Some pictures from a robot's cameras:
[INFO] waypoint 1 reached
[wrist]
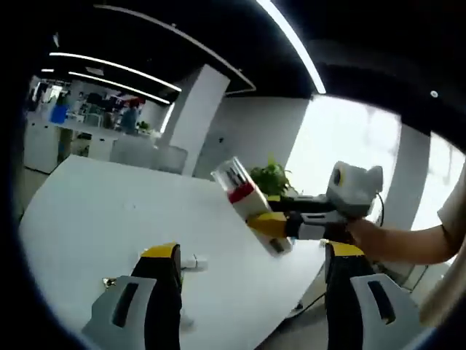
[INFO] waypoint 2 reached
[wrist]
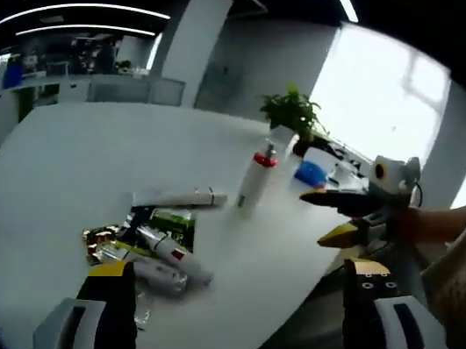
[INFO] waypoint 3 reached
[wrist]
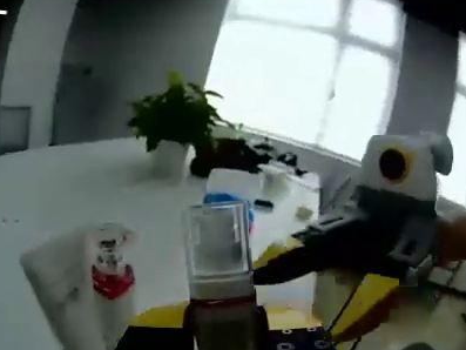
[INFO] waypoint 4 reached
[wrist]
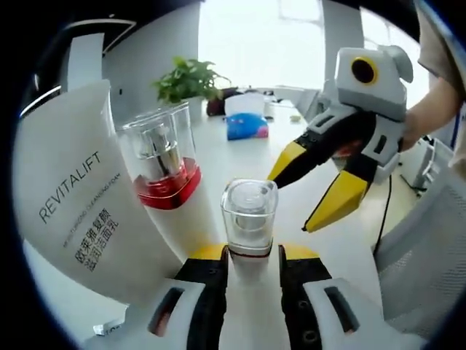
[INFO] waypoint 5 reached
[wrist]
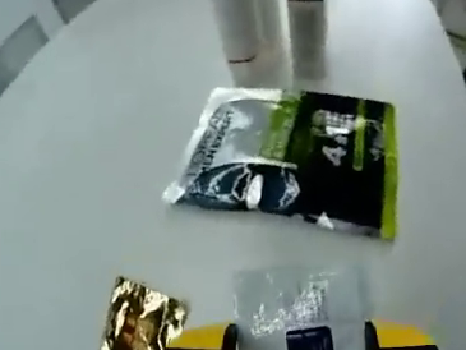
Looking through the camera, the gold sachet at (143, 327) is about 0.15 meters away.
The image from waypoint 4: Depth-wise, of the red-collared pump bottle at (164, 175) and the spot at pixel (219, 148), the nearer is the red-collared pump bottle at (164, 175).
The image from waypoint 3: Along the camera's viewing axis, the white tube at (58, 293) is 0.12 meters out.
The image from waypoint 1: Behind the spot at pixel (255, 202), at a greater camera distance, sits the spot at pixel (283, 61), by 1.91 meters.
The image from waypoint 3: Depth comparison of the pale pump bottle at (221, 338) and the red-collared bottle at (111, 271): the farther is the red-collared bottle.
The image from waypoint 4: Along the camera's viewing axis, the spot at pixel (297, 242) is 0.18 meters out.
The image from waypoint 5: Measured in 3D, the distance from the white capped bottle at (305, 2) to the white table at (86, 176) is 0.24 meters.
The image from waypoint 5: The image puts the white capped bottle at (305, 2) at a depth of 0.17 meters.
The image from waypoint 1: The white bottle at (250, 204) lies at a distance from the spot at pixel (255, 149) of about 2.76 meters.
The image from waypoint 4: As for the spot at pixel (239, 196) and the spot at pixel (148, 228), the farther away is the spot at pixel (239, 196).
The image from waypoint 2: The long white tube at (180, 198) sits 0.33 meters from the camera.
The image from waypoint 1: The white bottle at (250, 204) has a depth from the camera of 0.19 meters.
